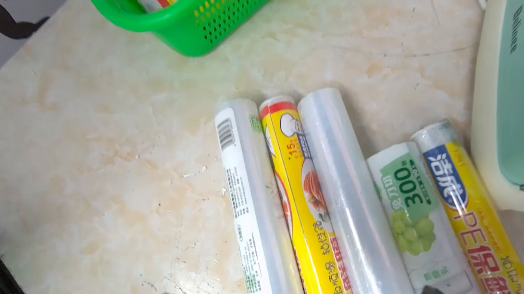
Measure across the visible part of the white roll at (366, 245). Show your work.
True span ≈ 4.3 cm
Edges: (343, 253), (392, 237)
Span in the image = √((392 - 343)² + (253 - 237)²) = 52 px
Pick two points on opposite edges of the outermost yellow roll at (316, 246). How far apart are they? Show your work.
True span ≈ 3.8 cm
Edges: (295, 252), (336, 242)
Span in the image = √((336 - 295)² + (252 - 242)²) = 42 px
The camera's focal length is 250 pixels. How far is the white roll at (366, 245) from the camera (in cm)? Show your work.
Depth = focal length × true span / span in the image = 250 × 4.3 / 52 = 20.7 cm
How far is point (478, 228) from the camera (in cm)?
20.5
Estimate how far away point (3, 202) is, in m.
0.312
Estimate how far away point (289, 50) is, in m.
0.318
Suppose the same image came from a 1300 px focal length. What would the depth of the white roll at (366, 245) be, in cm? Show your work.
Depth = focal length × true span / span in the image = 1300 × 4.3 / 52 = 107.5 cm
